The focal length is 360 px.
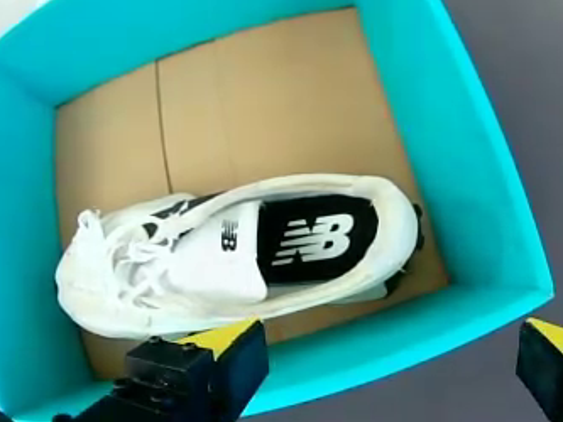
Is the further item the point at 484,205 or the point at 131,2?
the point at 131,2

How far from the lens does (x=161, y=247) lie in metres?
0.21

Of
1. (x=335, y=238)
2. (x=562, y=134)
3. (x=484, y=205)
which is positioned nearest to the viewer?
(x=484, y=205)

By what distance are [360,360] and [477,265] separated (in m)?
0.11

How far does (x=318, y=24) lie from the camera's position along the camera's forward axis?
0.32 metres

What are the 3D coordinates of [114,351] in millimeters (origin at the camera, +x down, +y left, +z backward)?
(130, 169, -296)

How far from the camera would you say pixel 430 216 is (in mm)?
272

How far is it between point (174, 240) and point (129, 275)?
1.62 inches

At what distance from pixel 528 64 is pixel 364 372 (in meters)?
0.36

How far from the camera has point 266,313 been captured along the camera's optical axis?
18.6 centimetres

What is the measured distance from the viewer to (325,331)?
267mm

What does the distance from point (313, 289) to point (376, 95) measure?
194mm

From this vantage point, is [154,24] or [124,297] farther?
[154,24]

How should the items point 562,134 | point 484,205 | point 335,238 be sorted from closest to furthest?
point 484,205 < point 335,238 < point 562,134

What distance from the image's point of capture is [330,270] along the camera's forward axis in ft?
0.79

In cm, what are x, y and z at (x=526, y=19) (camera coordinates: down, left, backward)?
(-23.2, -27.1, -30.0)

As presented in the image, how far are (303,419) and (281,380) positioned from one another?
0.14 m

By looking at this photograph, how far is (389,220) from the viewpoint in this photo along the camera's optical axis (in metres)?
0.17

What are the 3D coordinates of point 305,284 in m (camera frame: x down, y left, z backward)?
(0.050, -0.015, -0.243)

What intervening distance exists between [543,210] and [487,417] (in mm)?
209

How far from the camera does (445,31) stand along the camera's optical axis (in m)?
0.16

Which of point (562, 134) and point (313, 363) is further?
point (562, 134)

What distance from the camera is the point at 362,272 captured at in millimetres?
178
